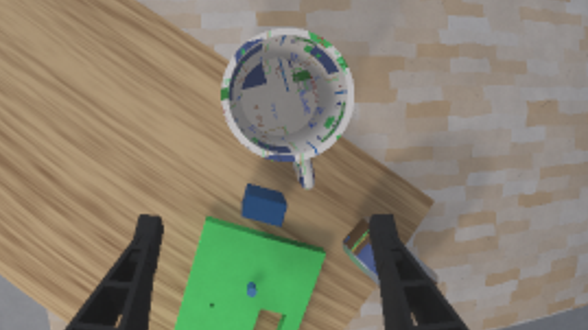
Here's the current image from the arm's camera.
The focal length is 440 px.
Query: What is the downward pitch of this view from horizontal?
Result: ~80°
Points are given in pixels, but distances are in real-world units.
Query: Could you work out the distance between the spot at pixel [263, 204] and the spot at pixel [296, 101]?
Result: ~9.6 cm
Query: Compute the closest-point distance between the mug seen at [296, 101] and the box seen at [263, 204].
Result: ~1.7 cm
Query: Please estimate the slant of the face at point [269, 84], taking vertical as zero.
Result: ~90°
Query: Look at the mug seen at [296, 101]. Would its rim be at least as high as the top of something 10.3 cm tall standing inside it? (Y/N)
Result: N
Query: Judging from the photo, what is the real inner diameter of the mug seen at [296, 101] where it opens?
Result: ~8.3 cm
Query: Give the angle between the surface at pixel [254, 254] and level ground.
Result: ~0°
